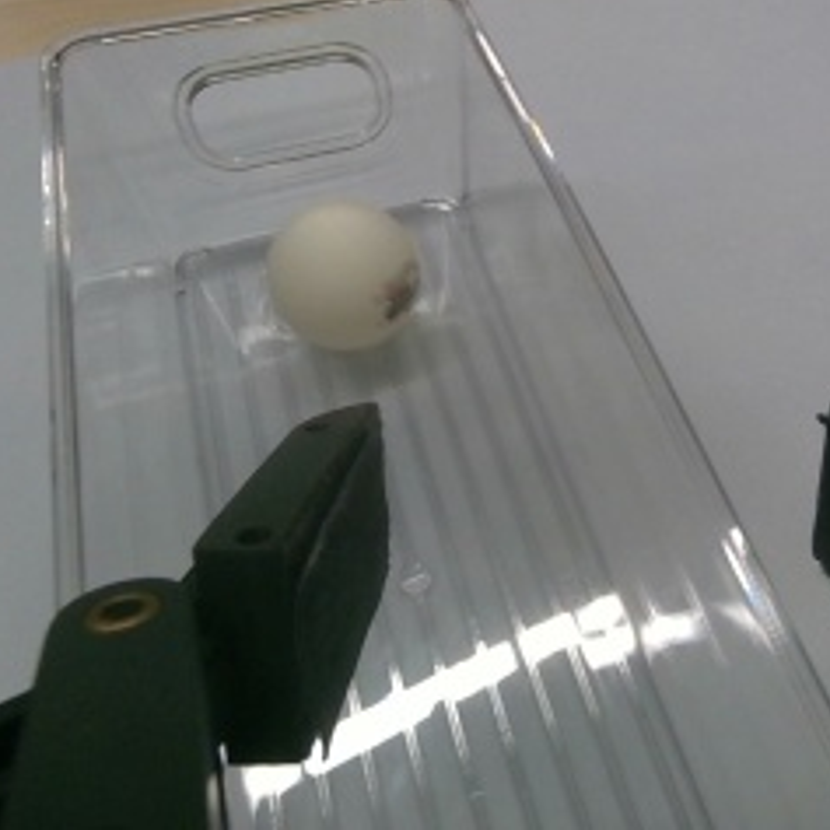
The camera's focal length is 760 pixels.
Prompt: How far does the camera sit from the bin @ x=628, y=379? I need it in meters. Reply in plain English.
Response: The bin @ x=628, y=379 lies at roughly 0.220 meters from the camera.

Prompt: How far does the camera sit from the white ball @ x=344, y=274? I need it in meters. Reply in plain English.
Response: The white ball @ x=344, y=274 lies at roughly 0.197 meters from the camera.

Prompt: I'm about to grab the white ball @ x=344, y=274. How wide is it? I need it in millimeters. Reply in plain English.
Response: In reality, the white ball @ x=344, y=274 is 41 millimeters wide.

